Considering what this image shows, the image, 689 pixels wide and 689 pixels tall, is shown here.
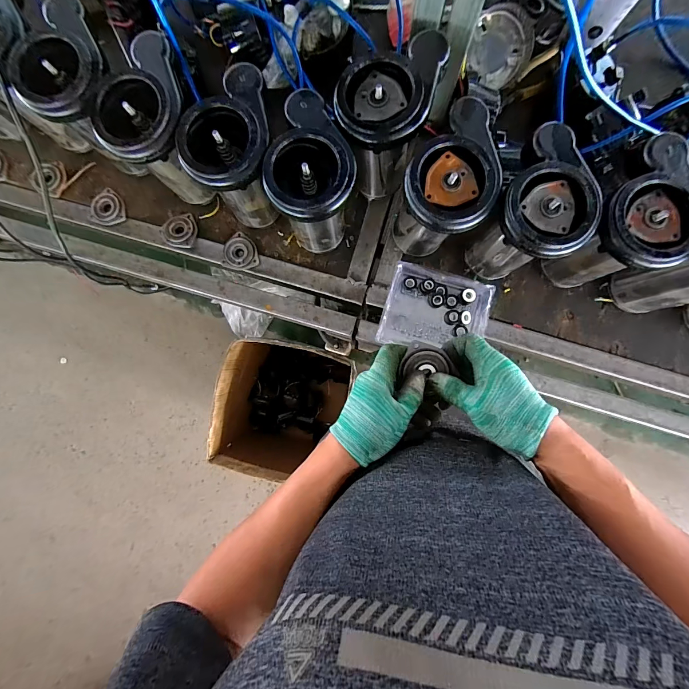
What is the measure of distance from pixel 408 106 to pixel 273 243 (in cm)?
30.7

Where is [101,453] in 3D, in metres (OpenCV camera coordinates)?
(-1.012, 0.454, 1.350)

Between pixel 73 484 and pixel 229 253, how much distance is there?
4.538ft

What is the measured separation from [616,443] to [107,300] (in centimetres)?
219.2

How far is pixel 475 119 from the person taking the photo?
0.412 m

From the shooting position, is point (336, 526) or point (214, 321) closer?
point (336, 526)

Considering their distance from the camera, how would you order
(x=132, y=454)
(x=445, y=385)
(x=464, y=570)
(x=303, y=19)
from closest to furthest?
(x=464, y=570), (x=445, y=385), (x=303, y=19), (x=132, y=454)

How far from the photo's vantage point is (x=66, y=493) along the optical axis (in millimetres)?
1326

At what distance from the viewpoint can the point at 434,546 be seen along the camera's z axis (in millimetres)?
244

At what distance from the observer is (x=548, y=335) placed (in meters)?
0.561

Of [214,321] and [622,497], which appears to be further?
[214,321]

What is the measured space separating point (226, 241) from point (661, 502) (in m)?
1.822

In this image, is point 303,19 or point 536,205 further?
point 303,19

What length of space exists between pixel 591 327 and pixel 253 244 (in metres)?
0.624

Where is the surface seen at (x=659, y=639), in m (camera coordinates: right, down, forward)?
(0.169, 0.158, 0.174)

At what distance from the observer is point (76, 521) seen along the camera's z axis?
4.347 ft

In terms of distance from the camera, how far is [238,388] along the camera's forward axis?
1.084m

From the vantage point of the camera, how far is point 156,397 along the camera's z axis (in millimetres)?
1389

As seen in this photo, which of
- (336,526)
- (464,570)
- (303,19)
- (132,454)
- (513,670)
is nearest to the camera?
(513,670)

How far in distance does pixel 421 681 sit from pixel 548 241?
436 mm

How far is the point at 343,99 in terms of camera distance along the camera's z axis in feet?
1.367

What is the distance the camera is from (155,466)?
132.9 centimetres

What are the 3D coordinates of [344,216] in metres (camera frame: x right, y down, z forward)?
(0.001, -0.234, 0.594)
